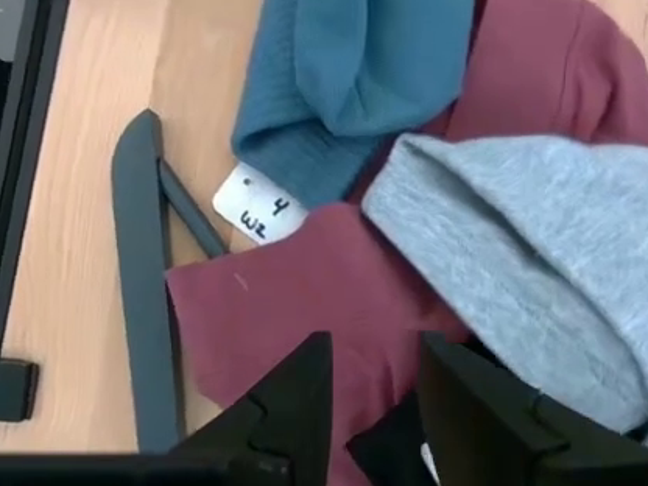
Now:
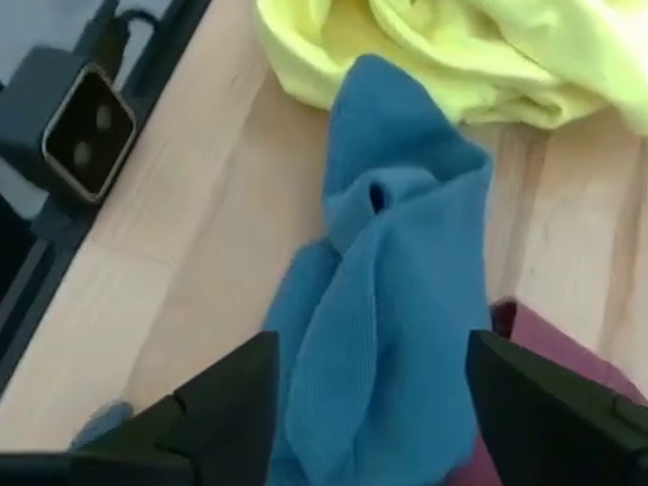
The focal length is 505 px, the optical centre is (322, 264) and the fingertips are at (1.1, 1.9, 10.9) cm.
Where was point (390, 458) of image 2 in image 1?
[392, 91]
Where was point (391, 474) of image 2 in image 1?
[395, 105]
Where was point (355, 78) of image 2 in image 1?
out of view
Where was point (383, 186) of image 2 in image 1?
out of view
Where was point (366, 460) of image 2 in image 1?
[370, 94]
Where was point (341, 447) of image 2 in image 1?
[346, 85]
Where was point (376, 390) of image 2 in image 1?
[370, 31]
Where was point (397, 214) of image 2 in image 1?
out of view
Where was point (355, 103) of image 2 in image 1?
out of view
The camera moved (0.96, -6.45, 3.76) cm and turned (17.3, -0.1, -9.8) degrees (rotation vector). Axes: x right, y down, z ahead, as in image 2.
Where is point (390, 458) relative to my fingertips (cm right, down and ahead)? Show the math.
Same point in image 1: (392, 91)
Lens distortion: small
Without the rotation = (392, 91) rotated by (-17.3, 0.1, 9.8) degrees = (404, 263)
Shift in y = 263 − 458 = -195 px
Pixels from centre = 263 − 264 = -1 px
Depth = (focal length × move down − pixels from centre × move ahead) / shift = (505 × (-6.45) − (-1) × 3.76) / (-195) = (-3257.25 − (-3.76)) / (-195) = -3253.49 / (-195) = 16.7 cm
Right of the camera = (x − centre x) × depth / focal length = (390 − 322) × 16.7 / 505 = 2.2 cm
Down from the camera = (y − centre y) × depth / focal length = (458 − 264) × 16.7 / 505 = 6.4 cm
From the fingertips = (right, down, depth) − fingertips = (2.2, 6.4, 16.7) − (1.1, 1.9, 10.9) = (1.1, 4.5, 5.8) cm
Between the fingers? no
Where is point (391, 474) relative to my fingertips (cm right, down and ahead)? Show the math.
Same point in image 1: (395, 105)
Lens distortion: small
Without the rotation = (395, 105) rotated by (-17.3, 0.1, 9.8) degrees = (405, 276)
Shift in y = 276 − 474 = -198 px
Pixels from centre = 276 − 264 = 12 px
Depth = (focal length × move down − pixels from centre × move ahead) / shift = (505 × (-6.45) − 12 × 3.76) / (-198) = (-3257.25 − 45.12) / (-198) = -3302.37 / (-198) = 16.7 cm
Right of the camera = (x − centre x) × depth / focal length = (391 − 322) × 16.7 / 505 = 2.3 cm
Down from the camera = (y − centre y) × depth / focal length = (474 − 264) × 16.7 / 505 = 6.9 cm
From the fingertips = (right, down, depth) − fingertips = (2.3, 6.9, 16.7) − (1.1, 1.9, 10.9) = (1.2, 5.0, 5.8) cm
Between the fingers? no
